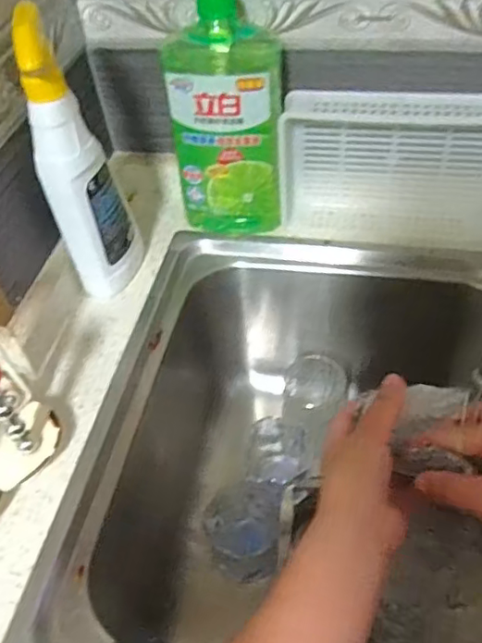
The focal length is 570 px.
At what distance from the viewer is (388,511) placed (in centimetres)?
39.2

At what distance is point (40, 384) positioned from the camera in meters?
0.524

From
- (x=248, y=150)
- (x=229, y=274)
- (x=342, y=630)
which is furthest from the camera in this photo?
(x=229, y=274)

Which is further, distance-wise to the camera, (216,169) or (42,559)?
(216,169)

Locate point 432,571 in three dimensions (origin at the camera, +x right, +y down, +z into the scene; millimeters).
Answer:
(197, 257, 591)

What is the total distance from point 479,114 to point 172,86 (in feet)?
0.925

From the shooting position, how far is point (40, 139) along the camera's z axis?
462 millimetres

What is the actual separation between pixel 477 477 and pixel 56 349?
0.388 meters

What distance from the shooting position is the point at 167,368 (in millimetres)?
573

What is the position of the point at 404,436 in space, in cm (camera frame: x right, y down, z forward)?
(11.9, 8.3, 41.4)

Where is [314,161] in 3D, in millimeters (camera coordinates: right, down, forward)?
(79, -173, 609)

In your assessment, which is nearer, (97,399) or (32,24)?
(32,24)

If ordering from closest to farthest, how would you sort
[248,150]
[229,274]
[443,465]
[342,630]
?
1. [342,630]
2. [443,465]
3. [248,150]
4. [229,274]

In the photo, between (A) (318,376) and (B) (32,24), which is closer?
(B) (32,24)

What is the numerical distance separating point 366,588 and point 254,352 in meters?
0.450

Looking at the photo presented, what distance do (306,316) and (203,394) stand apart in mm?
209

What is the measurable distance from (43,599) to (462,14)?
575 mm

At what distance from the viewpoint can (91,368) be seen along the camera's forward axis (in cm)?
53.4

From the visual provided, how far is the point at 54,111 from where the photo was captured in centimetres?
45.1

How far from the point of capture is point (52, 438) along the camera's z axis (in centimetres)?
46.5

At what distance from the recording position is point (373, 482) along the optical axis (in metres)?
0.396

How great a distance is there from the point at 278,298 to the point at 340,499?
1.396 feet

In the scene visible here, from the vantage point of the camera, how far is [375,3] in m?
0.499
